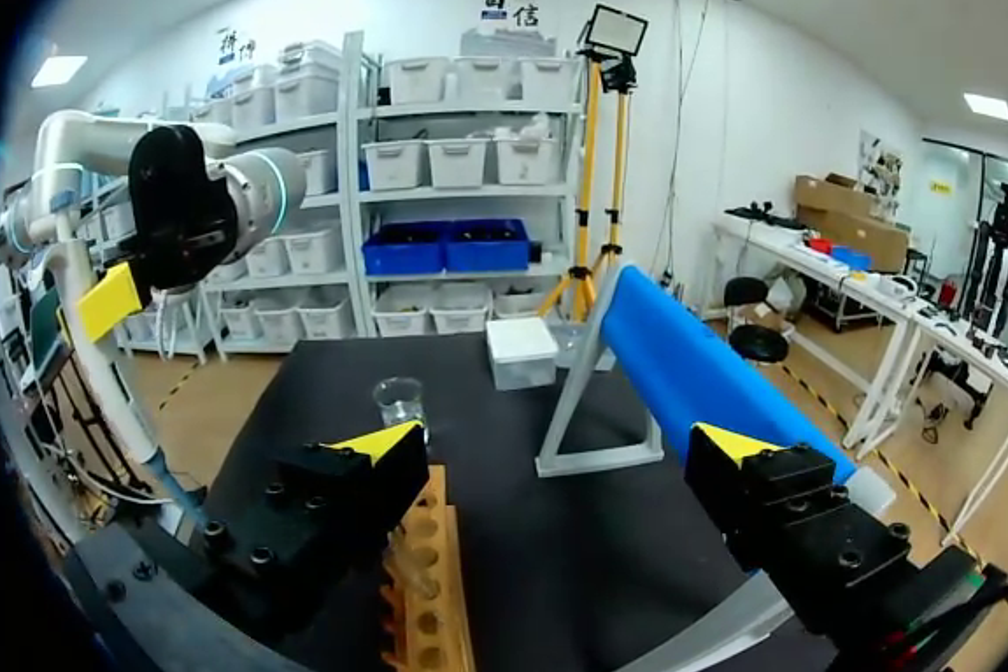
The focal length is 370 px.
the white box seen at x=523, y=344 width, estimated	4.1 inches
